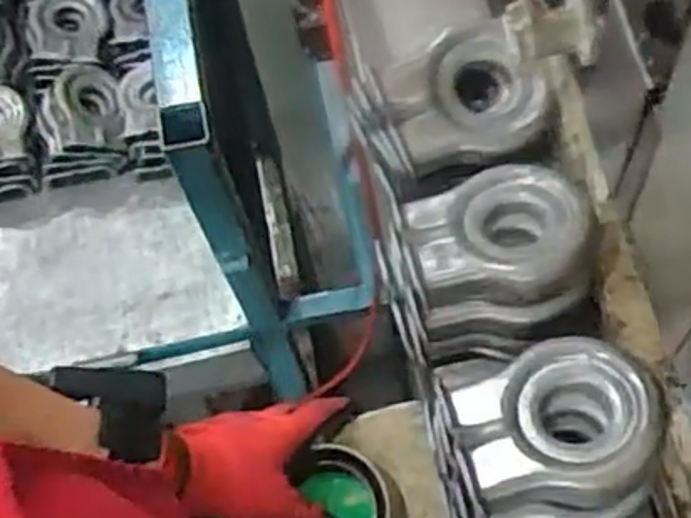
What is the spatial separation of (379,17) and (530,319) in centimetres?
31.8

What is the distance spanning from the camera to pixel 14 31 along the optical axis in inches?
48.03

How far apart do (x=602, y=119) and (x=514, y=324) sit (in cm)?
16.1

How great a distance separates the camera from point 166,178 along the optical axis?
1212 millimetres

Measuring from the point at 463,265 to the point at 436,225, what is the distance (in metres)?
0.04

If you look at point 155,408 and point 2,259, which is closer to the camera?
point 155,408

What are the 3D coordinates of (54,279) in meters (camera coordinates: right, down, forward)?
(-0.339, 0.024, 1.144)

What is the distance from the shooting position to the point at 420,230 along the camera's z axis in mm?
606

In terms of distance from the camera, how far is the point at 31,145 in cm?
116.5

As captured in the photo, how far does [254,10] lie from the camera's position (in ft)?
6.75

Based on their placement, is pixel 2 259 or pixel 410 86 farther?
pixel 2 259

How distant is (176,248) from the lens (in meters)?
1.17

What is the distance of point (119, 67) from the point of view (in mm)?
1198

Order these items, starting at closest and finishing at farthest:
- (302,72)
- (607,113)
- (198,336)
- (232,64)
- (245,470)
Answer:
(245,470), (607,113), (198,336), (232,64), (302,72)

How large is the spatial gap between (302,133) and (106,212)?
826 mm

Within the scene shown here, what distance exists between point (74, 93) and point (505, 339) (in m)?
0.75

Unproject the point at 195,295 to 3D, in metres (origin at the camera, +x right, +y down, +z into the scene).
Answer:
(-0.177, 0.044, 1.149)

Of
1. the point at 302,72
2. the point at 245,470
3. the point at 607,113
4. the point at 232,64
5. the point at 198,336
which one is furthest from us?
the point at 302,72

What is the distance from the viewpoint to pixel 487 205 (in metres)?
0.63

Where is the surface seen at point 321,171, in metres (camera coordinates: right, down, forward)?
(-0.049, -0.176, 1.958)

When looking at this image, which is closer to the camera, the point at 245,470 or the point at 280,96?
the point at 245,470

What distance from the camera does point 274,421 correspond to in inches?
23.84

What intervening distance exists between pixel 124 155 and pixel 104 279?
0.15 m
